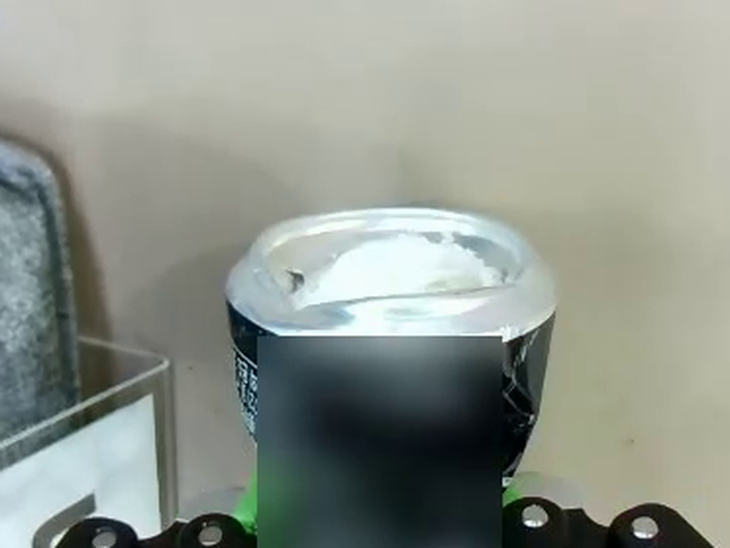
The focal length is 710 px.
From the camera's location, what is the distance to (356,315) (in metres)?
0.106

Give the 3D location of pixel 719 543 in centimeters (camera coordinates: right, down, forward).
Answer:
(9.7, 7.4, 17.0)

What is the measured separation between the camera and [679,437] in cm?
16.1

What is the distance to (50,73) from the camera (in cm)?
16.0

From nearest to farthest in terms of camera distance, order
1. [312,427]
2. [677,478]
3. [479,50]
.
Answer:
[312,427] → [479,50] → [677,478]

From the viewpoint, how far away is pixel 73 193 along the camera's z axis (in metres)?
0.171

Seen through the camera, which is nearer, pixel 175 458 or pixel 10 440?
pixel 10 440

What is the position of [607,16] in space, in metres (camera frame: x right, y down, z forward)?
(0.048, -0.052, 0.131)

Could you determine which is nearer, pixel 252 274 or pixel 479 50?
pixel 252 274

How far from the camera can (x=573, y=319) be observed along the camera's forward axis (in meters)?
0.156

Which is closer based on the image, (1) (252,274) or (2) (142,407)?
(1) (252,274)

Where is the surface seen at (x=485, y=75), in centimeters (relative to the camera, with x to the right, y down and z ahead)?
(2.5, -4.1, 14.1)

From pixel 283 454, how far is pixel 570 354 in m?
0.084

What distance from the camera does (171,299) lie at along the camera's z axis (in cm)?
17.6

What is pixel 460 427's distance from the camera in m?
0.100

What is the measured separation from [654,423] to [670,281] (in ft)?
0.121

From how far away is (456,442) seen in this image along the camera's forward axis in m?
0.100

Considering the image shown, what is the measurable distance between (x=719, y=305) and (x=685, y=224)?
21mm

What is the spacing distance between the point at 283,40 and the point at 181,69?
0.083ft

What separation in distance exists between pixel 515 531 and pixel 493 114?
3.24 inches

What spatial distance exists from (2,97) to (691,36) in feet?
0.538

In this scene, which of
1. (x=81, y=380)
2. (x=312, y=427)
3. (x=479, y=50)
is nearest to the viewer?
(x=312, y=427)

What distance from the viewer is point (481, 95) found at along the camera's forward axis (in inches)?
5.63
